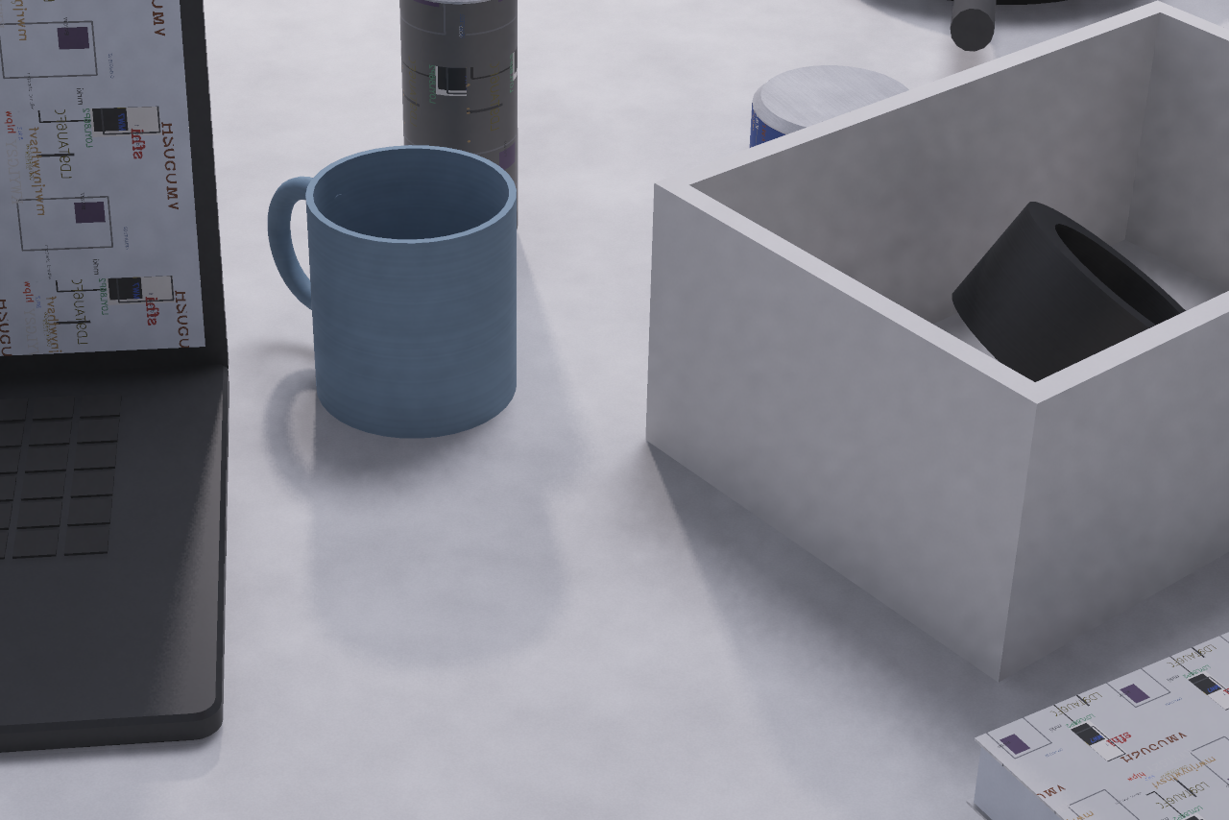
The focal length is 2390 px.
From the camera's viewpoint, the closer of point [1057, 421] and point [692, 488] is point [1057, 421].
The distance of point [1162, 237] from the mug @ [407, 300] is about 38.2 cm.
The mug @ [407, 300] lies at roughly 95.5 cm from the camera.
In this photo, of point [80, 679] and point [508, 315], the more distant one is point [508, 315].
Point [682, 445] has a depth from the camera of 97.4 cm.
